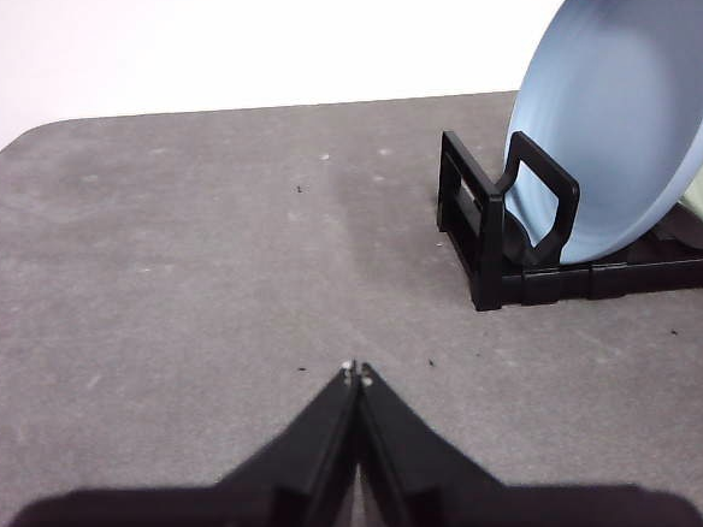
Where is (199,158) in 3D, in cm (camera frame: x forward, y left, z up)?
(59.2, 16.3, 11.3)

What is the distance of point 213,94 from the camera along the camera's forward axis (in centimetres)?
73.4

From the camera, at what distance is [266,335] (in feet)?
1.098

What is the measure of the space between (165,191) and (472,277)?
312 mm

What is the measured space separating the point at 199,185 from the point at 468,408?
0.360 m

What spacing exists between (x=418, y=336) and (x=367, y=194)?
204 millimetres

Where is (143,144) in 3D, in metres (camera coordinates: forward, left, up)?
(0.638, 0.239, 0.137)

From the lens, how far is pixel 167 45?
69.9 centimetres

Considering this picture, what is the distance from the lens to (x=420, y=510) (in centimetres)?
6.2

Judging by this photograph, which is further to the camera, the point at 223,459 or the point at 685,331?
the point at 685,331

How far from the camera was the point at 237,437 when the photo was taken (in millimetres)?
269

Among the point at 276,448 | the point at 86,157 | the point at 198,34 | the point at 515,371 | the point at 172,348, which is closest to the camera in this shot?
the point at 276,448

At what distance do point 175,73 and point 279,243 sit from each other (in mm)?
406

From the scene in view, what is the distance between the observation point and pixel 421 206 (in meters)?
0.474

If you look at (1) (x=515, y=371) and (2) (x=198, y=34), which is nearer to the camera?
(1) (x=515, y=371)

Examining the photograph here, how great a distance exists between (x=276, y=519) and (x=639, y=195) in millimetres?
318

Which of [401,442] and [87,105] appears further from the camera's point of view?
[87,105]

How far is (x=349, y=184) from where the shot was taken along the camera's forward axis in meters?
0.520

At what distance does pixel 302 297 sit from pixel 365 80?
18.38 inches

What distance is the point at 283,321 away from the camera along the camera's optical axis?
0.344m

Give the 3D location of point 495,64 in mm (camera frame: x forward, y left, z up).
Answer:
(746, -195, 270)

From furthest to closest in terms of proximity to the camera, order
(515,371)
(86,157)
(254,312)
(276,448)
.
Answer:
(86,157), (254,312), (515,371), (276,448)

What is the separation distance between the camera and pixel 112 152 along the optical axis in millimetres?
619
